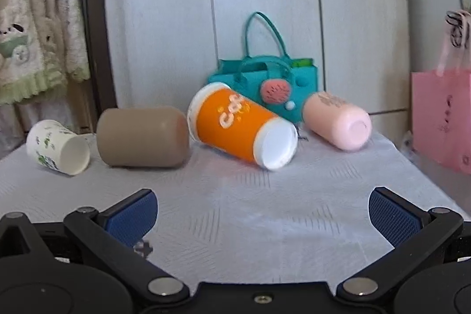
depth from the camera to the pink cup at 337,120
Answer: In this image, the depth of the pink cup at 337,120 is roughly 41.1 cm.
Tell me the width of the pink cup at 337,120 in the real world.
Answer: Width-wise, the pink cup at 337,120 comes in at 5.7 cm.
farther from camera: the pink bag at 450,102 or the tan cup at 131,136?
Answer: Of the pink bag at 450,102 and the tan cup at 131,136, the one sitting further away is the pink bag.
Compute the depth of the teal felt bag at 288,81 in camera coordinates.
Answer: The camera's distance to the teal felt bag at 288,81 comes out to 88.3 cm.
